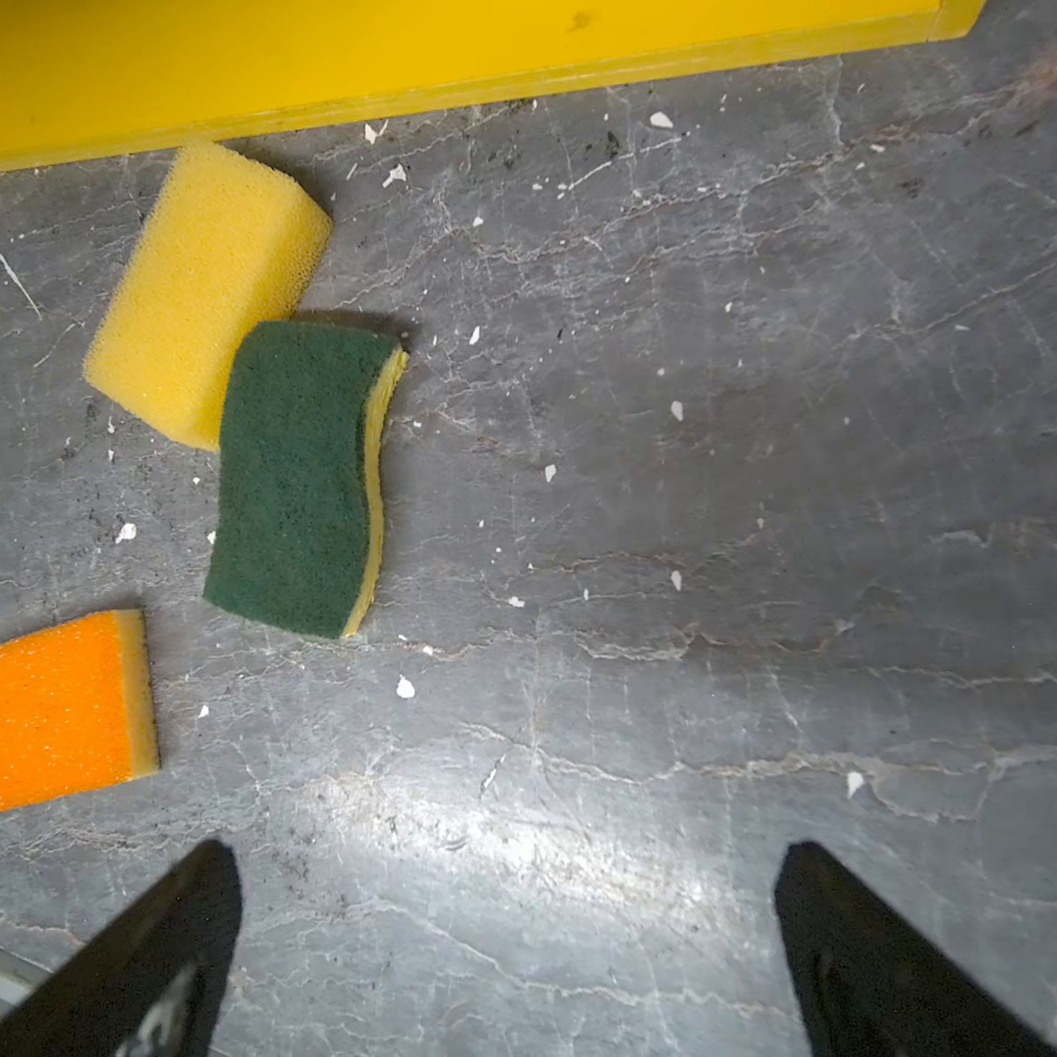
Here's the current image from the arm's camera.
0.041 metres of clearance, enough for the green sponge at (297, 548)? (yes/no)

No

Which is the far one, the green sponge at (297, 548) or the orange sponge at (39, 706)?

orange sponge

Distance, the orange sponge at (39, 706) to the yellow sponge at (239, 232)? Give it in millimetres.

212

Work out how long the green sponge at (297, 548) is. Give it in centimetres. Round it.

11

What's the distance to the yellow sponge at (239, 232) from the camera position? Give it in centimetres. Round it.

25

